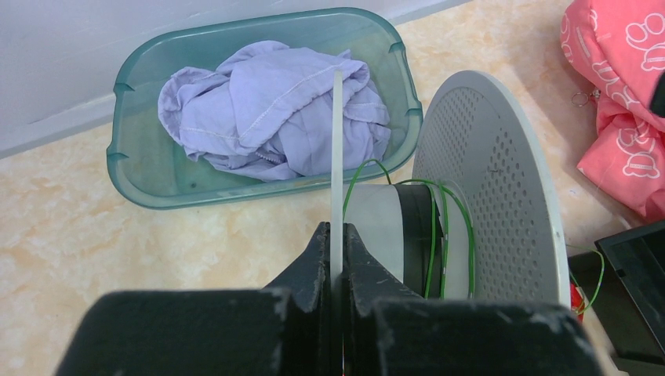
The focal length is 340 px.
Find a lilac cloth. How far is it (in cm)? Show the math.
Pixel: (245, 113)
Edges: (164, 127), (377, 94)
Size in the image = √((377 − 164)² + (127 − 94)²) = 216 px
Physical size ≈ 27.5 cm
Distance from the camera = focal length × physical size ÷ size in the image = 340 × 27.5 ÷ 216 = 43.3 cm
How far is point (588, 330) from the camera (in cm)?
37.5
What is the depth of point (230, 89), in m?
0.40
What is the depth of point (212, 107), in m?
0.41
